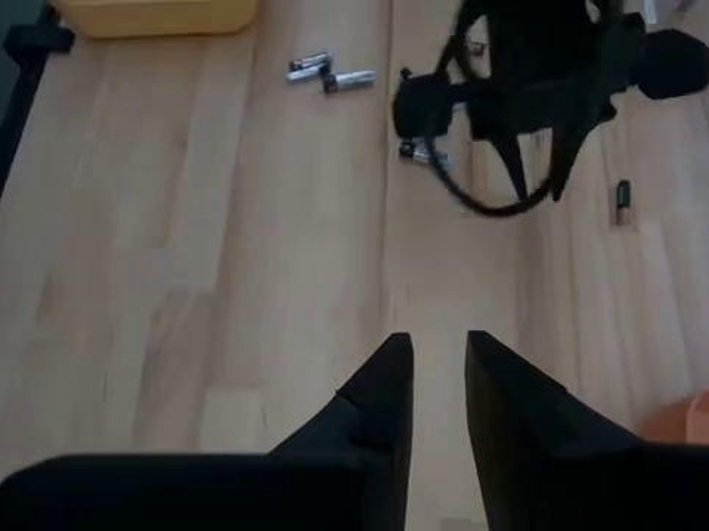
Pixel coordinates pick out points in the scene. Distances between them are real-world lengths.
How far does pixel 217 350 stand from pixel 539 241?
286 mm

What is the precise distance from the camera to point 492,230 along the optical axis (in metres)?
0.420

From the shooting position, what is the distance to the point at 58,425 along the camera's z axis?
364 mm

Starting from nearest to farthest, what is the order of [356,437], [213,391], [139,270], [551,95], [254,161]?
[356,437] < [551,95] < [213,391] < [139,270] < [254,161]

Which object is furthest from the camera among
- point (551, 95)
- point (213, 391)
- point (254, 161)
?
point (254, 161)

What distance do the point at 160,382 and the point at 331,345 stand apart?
5.25 inches

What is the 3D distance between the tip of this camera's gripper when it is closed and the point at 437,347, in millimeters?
286

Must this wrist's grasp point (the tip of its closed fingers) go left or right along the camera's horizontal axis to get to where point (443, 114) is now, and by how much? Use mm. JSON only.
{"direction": "right", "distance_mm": 41}

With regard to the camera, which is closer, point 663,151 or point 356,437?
point 356,437

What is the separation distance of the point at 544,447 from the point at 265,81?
0.471m

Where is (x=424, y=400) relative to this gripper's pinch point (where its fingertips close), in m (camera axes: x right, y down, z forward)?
(0.039, 0.086, 0.263)

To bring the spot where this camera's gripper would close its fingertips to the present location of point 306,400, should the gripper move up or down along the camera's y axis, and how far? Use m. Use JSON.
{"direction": "down", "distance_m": 0.085}

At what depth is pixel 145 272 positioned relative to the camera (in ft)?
1.327

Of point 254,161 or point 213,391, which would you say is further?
point 254,161

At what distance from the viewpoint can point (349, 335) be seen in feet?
1.274

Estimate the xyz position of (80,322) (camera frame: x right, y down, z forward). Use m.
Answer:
(-0.216, 0.045, 0.391)

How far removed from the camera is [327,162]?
44.1 cm

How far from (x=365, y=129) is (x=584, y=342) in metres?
0.271

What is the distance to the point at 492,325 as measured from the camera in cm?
39.1

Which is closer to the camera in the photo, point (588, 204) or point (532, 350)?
point (532, 350)

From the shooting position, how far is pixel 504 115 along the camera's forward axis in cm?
28.1

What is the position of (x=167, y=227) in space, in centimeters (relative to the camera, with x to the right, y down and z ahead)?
(-15.8, -3.2, 41.8)

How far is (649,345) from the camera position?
0.386m

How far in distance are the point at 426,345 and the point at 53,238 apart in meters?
0.323

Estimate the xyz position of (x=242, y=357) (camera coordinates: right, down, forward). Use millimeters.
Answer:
(-87, 72, 382)

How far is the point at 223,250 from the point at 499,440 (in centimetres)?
36.4

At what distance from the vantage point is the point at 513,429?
0.223 feet
